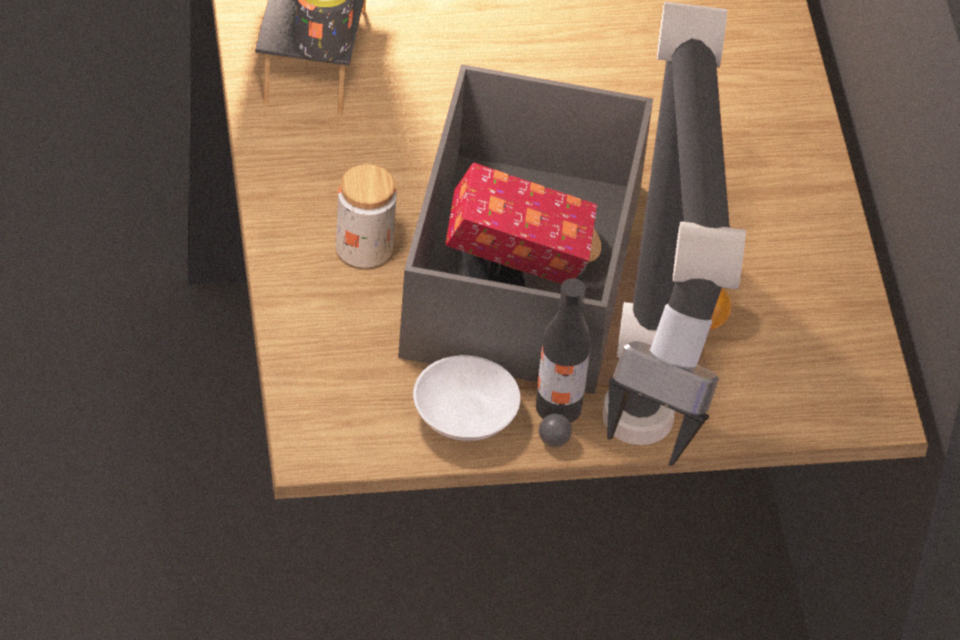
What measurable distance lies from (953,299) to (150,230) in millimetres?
1825

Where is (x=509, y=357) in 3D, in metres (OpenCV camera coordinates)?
(0.038, 0.048, 4.859)

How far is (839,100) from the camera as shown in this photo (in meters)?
5.335

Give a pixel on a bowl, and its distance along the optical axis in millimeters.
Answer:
[466,397], 4855 millimeters

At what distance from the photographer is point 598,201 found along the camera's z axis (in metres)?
5.103

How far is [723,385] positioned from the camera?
4905 mm

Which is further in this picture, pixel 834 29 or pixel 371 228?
pixel 834 29

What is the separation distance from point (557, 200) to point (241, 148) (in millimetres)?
524

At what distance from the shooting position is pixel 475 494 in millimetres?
5882

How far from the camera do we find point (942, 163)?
15.748 feet

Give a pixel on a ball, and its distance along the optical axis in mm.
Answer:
[555,430], 4787 mm

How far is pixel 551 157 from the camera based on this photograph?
16.768 feet

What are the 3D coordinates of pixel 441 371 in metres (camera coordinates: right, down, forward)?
(-0.049, 0.066, 4.852)

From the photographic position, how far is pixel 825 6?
538.6cm

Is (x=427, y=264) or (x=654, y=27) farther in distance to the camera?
(x=654, y=27)

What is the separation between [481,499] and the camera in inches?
231.36

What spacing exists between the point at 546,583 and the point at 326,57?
3.556 feet

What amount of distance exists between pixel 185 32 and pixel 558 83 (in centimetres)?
163.4

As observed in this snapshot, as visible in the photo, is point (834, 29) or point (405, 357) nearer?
point (405, 357)
